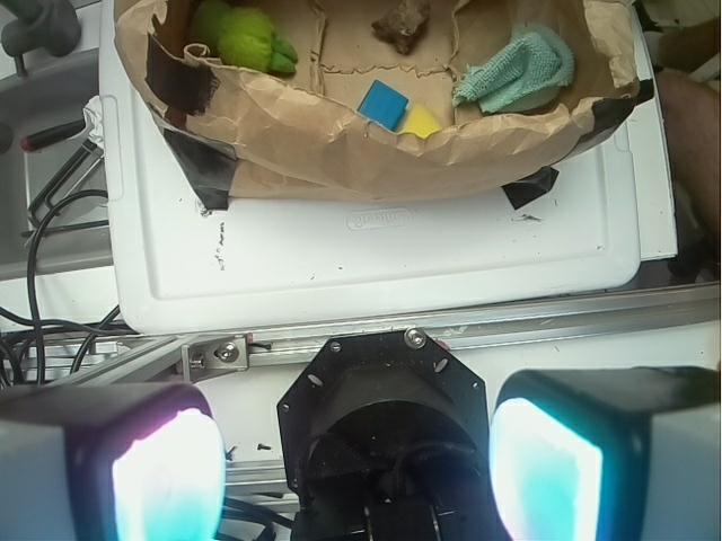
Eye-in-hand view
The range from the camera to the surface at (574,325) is 0.270 meters.
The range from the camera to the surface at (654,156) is 0.273 meters.
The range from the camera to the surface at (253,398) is 0.281 meters.
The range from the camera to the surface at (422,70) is 0.281 meters.
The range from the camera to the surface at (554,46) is 0.236 meters.
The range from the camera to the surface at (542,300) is 0.273 meters.
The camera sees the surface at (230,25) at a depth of 0.250 meters.
